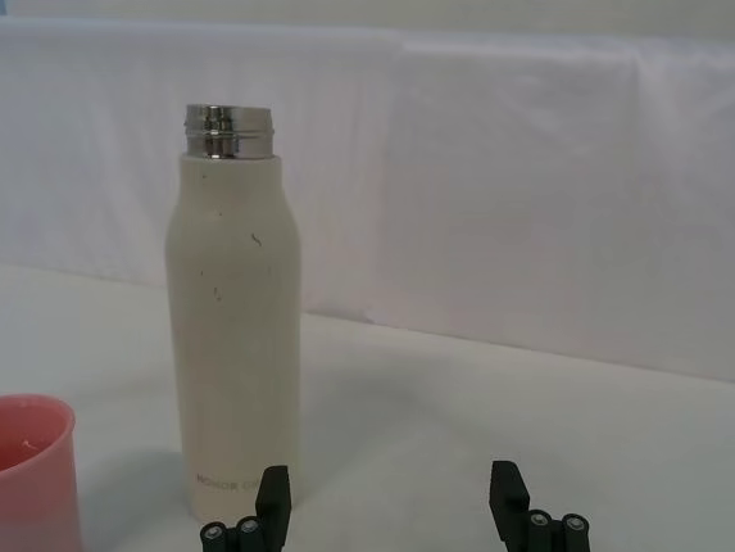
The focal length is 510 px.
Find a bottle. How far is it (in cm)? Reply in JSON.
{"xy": [236, 321], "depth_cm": 25.0}
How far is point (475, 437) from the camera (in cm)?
40.2
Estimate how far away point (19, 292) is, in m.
0.641
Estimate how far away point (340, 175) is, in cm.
54.1
